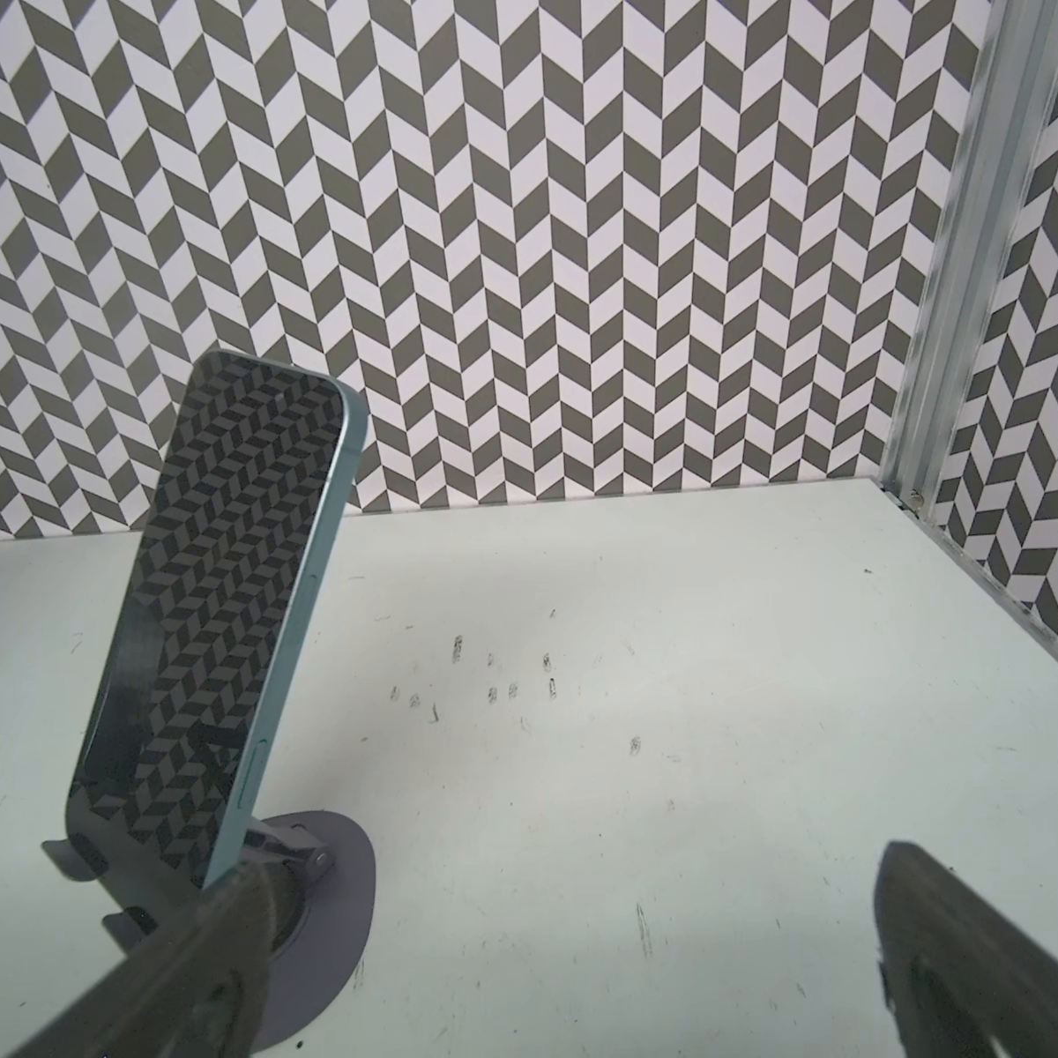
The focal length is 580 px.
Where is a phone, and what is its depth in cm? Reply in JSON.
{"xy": [266, 443], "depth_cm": 15.9}
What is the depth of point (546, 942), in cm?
20.3
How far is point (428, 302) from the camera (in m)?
0.426
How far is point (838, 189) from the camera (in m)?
0.397
